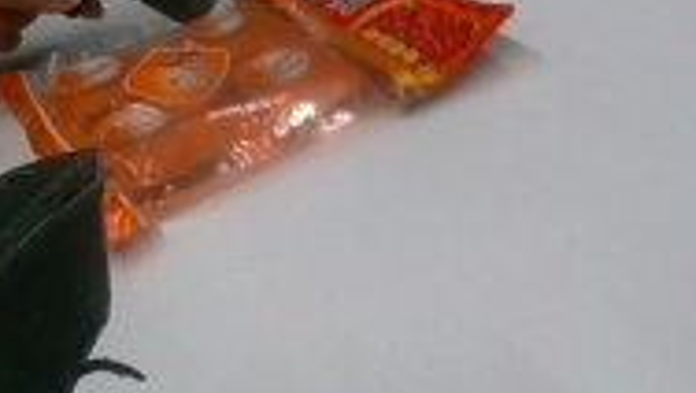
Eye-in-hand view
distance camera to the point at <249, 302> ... 32.8cm
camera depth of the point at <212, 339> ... 31.5cm
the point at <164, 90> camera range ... 43.0cm
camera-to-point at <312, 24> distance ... 46.5cm
